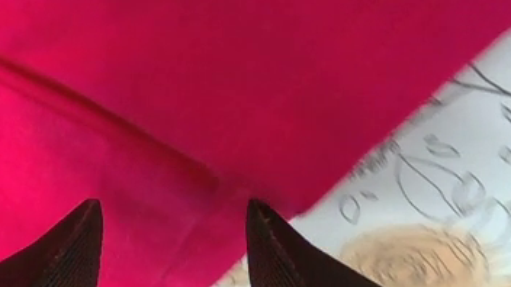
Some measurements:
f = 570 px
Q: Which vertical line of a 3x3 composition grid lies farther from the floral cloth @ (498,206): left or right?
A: Left.
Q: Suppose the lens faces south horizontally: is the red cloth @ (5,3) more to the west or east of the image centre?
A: East.
